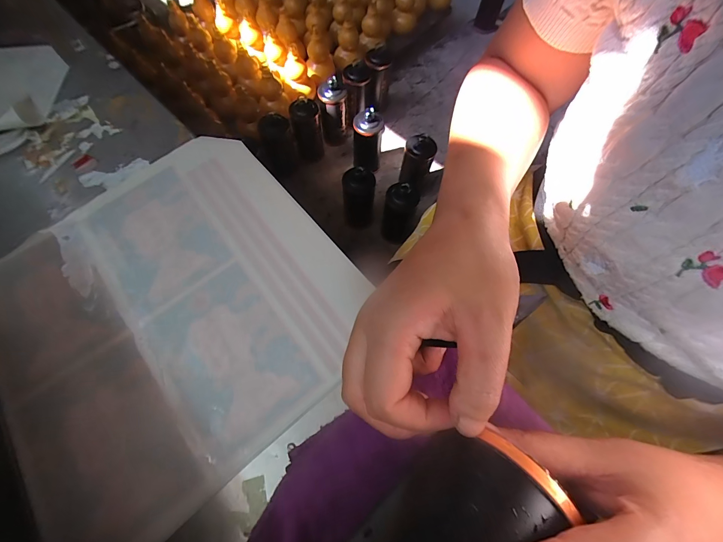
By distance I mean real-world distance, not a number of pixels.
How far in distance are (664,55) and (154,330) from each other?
1.224ft

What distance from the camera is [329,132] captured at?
943 millimetres

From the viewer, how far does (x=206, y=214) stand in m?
0.314

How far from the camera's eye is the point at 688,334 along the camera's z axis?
0.185 metres

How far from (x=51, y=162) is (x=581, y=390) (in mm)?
579

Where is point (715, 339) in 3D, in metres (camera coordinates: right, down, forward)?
(0.192, 0.037, 0.175)

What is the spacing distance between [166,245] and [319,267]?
5.81 inches

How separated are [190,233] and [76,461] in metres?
0.195

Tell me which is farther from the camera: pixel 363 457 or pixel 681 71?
pixel 363 457

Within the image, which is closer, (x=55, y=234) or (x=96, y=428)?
(x=96, y=428)

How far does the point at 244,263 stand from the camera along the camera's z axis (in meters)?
0.295

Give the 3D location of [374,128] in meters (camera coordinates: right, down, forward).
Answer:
(0.032, -0.365, 0.825)

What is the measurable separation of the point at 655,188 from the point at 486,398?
0.139 meters

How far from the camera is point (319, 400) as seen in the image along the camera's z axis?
25.2 cm

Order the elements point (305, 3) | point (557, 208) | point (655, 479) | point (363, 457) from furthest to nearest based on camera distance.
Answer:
point (305, 3) > point (557, 208) > point (363, 457) > point (655, 479)

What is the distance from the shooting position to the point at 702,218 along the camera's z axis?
0.158m

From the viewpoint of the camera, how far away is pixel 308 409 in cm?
24.9

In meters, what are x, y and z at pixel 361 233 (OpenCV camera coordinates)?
(-0.001, -0.102, 0.882)

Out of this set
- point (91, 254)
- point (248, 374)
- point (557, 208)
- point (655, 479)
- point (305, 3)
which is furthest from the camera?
point (305, 3)

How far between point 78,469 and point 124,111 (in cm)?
36.0

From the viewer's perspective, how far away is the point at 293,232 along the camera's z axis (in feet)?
1.010

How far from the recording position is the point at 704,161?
5.93 inches

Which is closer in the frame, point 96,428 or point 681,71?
point 681,71
